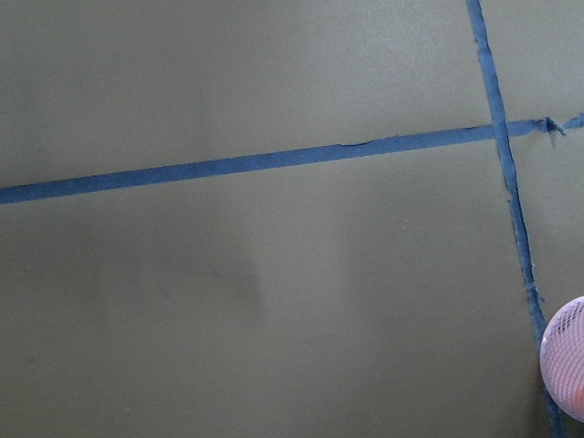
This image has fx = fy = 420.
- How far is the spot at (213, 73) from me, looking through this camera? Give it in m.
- 0.274 metres
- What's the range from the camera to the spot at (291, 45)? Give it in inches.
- 11.0 inches
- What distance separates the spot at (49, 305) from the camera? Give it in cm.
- 25.3 centimetres
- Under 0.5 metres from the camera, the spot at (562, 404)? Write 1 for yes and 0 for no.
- 1
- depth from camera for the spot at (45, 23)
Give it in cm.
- 26.9 centimetres
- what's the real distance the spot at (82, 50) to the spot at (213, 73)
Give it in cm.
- 8.4 centimetres
